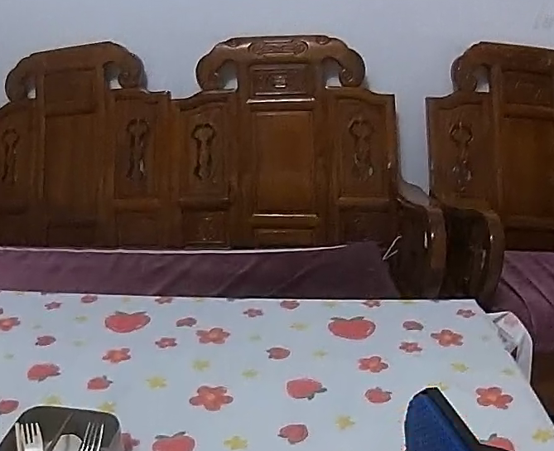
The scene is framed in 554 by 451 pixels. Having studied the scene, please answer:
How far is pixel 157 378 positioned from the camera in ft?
2.242

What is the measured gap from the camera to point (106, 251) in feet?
4.975

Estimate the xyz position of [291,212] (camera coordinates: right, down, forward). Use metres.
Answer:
(0.046, -0.039, 1.557)

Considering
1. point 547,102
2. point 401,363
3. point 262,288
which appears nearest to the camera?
point 401,363

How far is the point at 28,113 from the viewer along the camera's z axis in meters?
1.611

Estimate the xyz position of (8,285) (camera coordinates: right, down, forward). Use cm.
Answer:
(-73.6, 16.2, 126.4)

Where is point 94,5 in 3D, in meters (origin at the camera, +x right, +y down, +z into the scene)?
(-0.594, -0.761, 1.546)

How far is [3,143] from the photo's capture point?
5.322 ft

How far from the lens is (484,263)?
0.996 metres

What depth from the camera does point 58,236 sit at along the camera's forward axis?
1610 millimetres

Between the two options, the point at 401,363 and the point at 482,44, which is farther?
the point at 482,44

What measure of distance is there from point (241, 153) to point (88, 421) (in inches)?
45.17

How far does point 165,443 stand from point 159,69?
1323 mm

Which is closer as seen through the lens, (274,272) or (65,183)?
(274,272)

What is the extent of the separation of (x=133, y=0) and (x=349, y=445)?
1.511 m

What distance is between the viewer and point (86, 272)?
1366 millimetres

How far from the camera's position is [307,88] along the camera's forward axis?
5.071ft

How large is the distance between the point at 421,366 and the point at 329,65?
1.091 m

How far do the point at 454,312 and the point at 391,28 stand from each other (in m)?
1.001

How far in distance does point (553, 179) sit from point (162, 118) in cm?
128.9

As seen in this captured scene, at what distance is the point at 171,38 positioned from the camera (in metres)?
1.565

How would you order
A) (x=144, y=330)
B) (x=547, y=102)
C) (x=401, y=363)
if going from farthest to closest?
(x=547, y=102) > (x=144, y=330) > (x=401, y=363)

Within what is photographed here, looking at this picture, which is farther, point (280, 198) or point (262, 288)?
point (280, 198)
